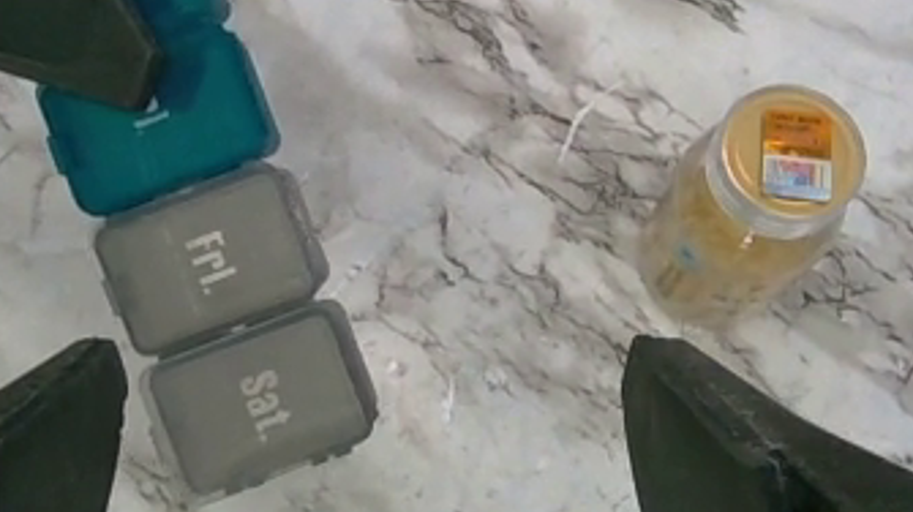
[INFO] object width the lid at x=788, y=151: 3.7 cm
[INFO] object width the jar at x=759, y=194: 4.6 cm
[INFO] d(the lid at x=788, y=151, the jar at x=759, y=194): 1.5 cm
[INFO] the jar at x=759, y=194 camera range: 27.9 cm
